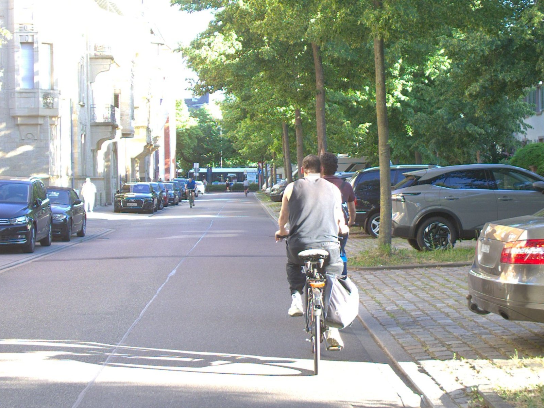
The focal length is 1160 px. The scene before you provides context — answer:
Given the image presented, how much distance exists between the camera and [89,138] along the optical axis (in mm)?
56536

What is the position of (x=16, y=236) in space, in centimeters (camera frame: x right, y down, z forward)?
(-540, 68, 2451)

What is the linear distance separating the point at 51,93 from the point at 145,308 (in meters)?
37.3

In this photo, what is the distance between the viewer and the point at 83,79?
56.3 m

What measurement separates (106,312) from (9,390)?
15.5 ft

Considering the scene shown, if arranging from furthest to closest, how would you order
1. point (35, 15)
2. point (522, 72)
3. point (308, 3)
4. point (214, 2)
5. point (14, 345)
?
1. point (35, 15)
2. point (214, 2)
3. point (522, 72)
4. point (308, 3)
5. point (14, 345)

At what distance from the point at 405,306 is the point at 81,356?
14.4ft

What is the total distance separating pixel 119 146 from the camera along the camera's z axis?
230ft

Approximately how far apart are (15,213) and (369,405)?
17940 millimetres

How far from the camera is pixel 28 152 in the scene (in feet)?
164

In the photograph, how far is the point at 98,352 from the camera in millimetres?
10303

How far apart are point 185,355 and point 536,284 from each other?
3008 mm

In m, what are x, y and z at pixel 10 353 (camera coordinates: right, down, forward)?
(-2.35, 1.33, 10.44)

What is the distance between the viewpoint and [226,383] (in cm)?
865

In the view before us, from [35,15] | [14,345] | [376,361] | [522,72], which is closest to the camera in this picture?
[376,361]

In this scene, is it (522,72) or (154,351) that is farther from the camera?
(522,72)

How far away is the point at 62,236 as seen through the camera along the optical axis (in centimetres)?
2801

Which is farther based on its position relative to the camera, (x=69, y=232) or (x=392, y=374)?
(x=69, y=232)

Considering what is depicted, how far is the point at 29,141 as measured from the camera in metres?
49.8

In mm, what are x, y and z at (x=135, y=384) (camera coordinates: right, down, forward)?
(-1012, 1332, 8630)

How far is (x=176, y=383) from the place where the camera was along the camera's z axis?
340 inches

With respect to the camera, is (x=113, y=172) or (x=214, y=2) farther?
(x=113, y=172)

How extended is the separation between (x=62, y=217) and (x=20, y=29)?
76.9 ft
